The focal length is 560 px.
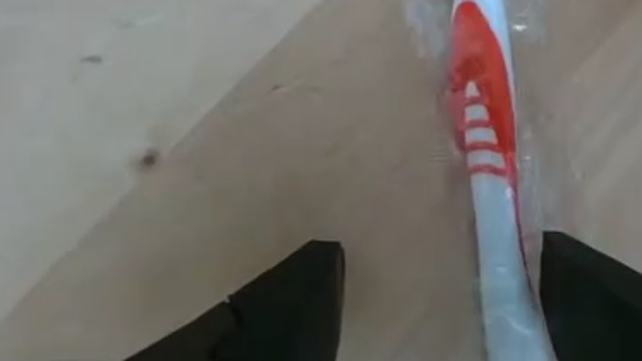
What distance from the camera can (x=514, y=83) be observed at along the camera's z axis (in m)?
0.078

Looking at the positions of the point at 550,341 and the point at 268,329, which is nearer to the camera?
the point at 268,329

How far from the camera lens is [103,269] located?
80 millimetres

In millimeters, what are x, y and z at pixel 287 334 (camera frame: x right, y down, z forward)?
(-4, 17, 65)

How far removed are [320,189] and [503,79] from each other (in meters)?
0.031

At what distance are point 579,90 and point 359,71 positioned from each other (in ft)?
0.110

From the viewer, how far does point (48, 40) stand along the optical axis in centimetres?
8.0

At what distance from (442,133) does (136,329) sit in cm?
5.1

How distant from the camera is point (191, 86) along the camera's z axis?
0.258 ft

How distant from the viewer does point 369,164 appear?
78mm

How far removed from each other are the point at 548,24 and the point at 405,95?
24 mm

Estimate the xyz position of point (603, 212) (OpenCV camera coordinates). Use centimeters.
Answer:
(4.4, 0.5, 8.2)

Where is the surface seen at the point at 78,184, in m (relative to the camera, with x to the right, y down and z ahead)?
(-0.032, 0.000, 0.079)

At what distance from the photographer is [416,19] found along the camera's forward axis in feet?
0.250

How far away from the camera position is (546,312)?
3.37 inches

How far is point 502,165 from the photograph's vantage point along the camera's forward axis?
0.080 m

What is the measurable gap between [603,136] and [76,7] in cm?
7.8

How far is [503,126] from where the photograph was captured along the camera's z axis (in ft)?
0.260

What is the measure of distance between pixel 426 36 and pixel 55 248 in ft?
0.192
